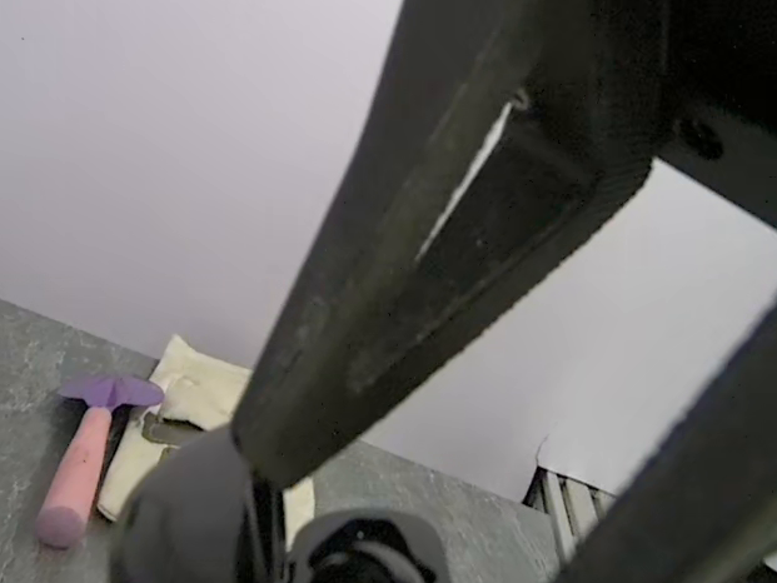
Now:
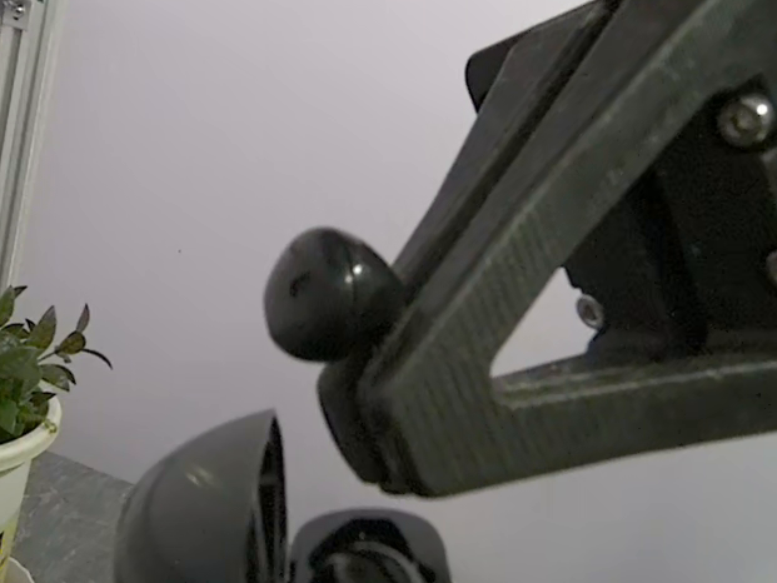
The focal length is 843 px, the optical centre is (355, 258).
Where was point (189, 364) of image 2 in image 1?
[25, 160]
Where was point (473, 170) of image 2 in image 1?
moved
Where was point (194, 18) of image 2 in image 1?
out of view
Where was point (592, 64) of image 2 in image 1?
moved
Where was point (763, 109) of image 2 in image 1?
moved
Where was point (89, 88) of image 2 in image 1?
out of view
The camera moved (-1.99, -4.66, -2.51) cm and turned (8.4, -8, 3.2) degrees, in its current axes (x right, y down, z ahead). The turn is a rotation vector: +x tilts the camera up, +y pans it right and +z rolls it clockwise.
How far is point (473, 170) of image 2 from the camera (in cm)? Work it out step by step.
Same point in image 1: it moved, so can't triangulate
Estimated depth ≈ 11.1 cm
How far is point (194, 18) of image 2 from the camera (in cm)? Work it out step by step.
Same point in image 1: out of view, so can't triangulate
Estimated depth ≈ 76.0 cm
